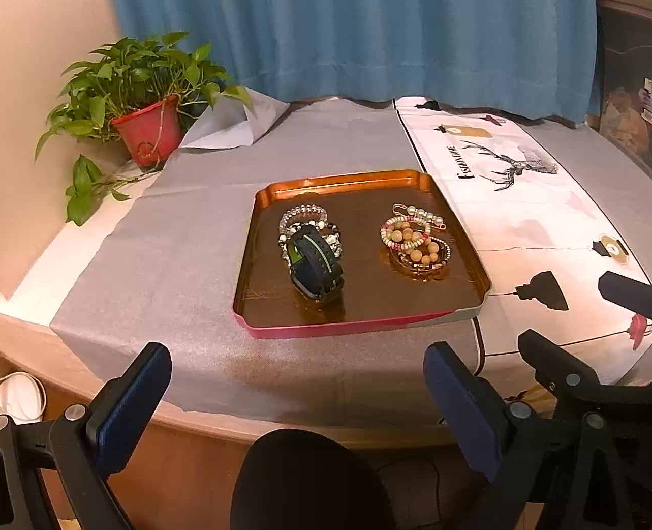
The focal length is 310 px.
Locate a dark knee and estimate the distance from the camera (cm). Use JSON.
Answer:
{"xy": [314, 494], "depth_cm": 19.2}

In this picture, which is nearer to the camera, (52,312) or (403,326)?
(403,326)

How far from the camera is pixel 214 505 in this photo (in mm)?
547

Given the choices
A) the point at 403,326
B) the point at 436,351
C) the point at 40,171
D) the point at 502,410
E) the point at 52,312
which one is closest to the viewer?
the point at 502,410

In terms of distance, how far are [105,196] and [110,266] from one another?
0.911ft

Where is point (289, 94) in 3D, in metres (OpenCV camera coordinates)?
(-0.083, -0.419, 0.688)

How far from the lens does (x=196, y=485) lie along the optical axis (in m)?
0.580

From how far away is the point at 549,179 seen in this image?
17.50 inches

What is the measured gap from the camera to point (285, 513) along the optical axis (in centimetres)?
17.4

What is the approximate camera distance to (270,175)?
0.498m

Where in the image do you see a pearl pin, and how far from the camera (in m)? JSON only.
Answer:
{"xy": [421, 214], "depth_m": 0.378}

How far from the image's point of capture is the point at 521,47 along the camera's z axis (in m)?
0.498

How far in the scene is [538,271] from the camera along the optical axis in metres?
0.303

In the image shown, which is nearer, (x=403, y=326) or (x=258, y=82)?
(x=403, y=326)

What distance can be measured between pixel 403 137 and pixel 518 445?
608mm

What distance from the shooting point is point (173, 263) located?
0.363 metres

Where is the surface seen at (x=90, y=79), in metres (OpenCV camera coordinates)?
(-0.420, -0.338, 0.372)

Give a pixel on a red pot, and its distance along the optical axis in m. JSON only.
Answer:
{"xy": [147, 130], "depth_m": 0.506}

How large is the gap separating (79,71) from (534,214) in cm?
91.0

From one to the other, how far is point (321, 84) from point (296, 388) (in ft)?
2.364

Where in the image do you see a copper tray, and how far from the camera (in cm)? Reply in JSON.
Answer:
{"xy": [464, 242], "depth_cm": 33.1}

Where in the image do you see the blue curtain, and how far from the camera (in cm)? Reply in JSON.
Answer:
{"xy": [350, 1], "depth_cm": 53.0}
